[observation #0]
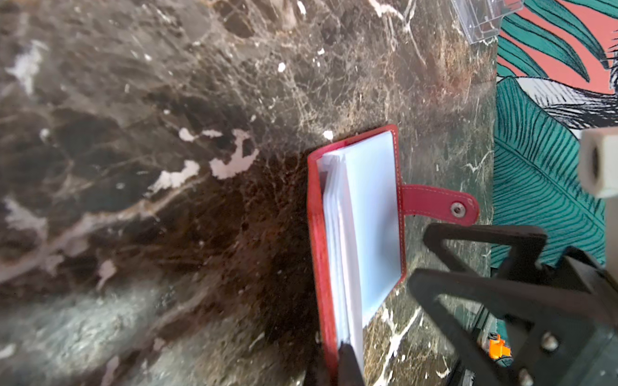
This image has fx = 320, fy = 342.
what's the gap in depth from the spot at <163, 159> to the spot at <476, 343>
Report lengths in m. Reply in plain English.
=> I'd say 0.062 m.
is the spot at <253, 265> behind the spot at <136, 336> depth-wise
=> yes
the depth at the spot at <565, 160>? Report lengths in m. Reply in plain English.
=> I'd say 0.532 m.
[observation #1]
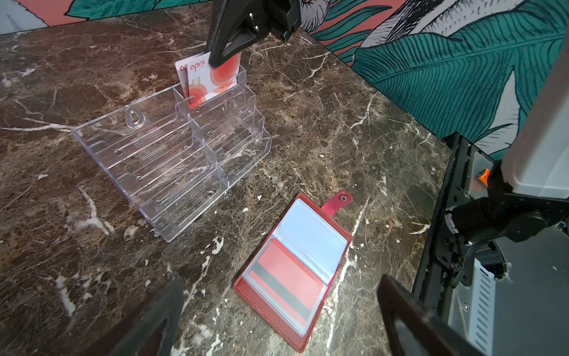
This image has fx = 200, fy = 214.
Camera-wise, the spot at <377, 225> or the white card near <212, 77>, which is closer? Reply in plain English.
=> Should be the white card near <212, 77>.
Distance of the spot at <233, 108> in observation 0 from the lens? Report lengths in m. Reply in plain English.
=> Close to 0.113 m.
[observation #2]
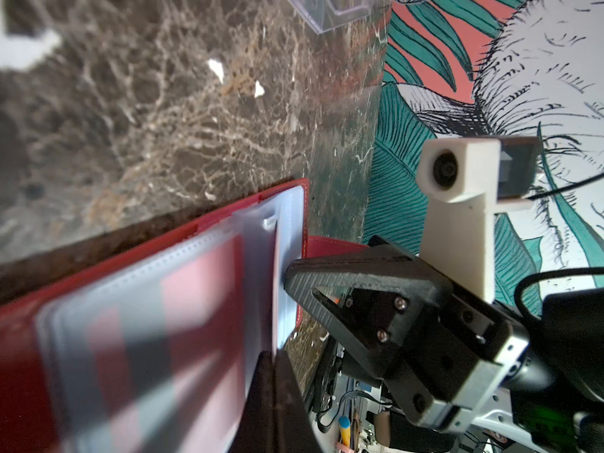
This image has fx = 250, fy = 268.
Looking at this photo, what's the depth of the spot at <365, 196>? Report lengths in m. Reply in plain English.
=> Roughly 0.518 m.
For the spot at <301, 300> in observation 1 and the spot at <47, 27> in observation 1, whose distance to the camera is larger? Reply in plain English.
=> The spot at <47, 27> in observation 1, I'd say.
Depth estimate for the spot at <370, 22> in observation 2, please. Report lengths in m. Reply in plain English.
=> About 0.311 m.
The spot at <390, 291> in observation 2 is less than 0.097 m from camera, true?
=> no
